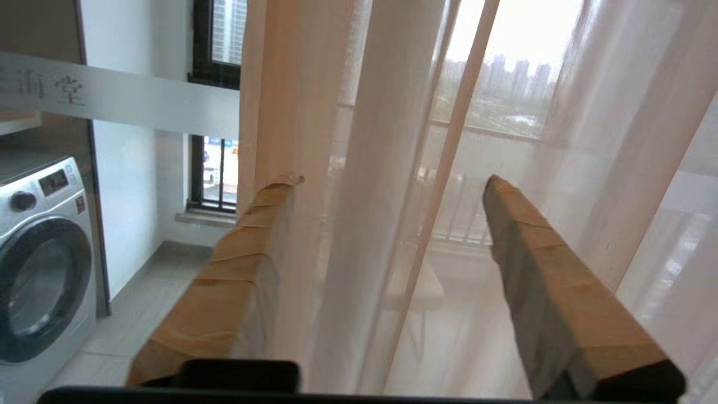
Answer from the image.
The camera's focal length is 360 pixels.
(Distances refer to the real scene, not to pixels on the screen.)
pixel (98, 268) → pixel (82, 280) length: 0.11 metres
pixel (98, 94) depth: 0.47 metres
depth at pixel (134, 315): 1.62 metres
